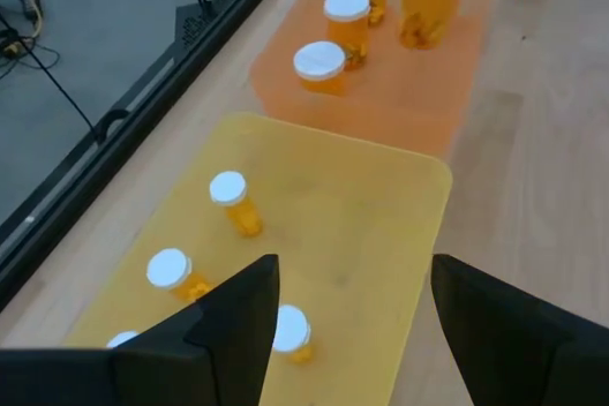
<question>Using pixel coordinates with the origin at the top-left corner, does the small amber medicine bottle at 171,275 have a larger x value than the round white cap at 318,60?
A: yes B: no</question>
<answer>B</answer>
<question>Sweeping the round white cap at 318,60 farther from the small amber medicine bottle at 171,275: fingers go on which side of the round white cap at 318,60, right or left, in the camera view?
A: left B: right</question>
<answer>A</answer>
